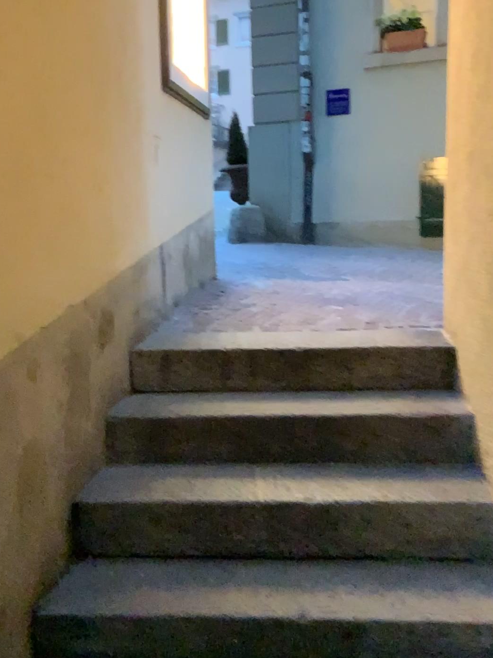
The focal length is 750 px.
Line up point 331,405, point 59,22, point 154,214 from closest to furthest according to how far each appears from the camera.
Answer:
point 59,22, point 331,405, point 154,214

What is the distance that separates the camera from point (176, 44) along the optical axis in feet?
11.2

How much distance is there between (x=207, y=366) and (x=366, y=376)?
61cm

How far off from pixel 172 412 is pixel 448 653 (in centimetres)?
119

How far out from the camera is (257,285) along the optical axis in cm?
429

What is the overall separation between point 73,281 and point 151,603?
95cm

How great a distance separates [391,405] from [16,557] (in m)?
1.35

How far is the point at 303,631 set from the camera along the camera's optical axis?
1.94 meters

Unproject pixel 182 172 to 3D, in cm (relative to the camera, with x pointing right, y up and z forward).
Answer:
(-31, 76, 364)

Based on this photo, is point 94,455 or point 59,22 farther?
point 94,455

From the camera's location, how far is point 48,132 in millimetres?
2059

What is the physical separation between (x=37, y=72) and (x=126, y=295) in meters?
1.00

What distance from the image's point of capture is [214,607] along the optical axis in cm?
203

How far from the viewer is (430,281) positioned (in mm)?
4506

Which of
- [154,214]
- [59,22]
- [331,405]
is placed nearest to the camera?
[59,22]

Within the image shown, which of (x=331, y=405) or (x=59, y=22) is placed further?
(x=331, y=405)

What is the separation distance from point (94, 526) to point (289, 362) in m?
0.96

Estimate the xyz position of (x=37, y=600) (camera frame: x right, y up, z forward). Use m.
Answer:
(-0.56, -0.73, 2.05)

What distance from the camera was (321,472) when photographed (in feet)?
7.81

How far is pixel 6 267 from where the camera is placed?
1814 mm

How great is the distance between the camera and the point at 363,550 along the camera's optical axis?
87.2 inches

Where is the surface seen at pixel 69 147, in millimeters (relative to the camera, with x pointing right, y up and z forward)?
(-520, 536, 2225)
